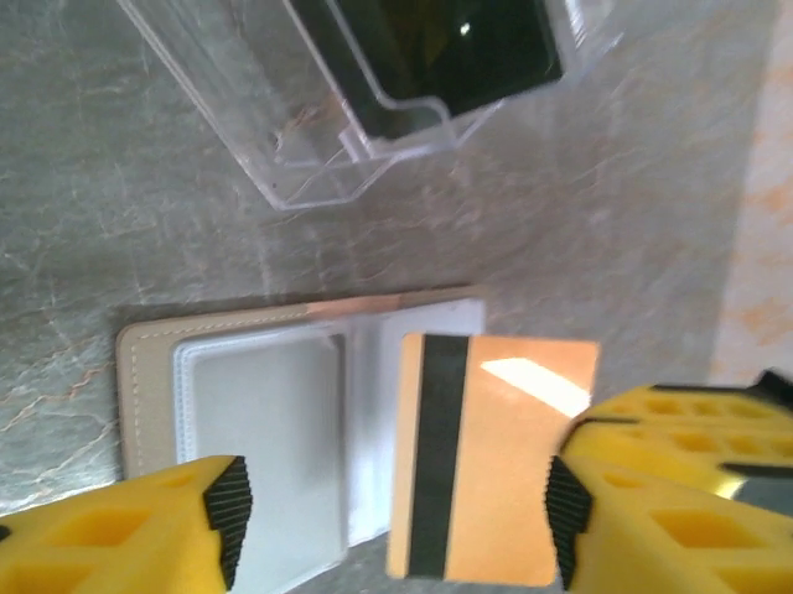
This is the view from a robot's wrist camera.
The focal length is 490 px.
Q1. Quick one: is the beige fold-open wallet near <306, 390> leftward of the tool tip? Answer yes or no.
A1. Yes

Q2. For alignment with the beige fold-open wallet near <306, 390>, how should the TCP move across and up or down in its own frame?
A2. 30 mm to the left; 28 mm down

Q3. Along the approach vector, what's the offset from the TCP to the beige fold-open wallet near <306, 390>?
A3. 65 mm

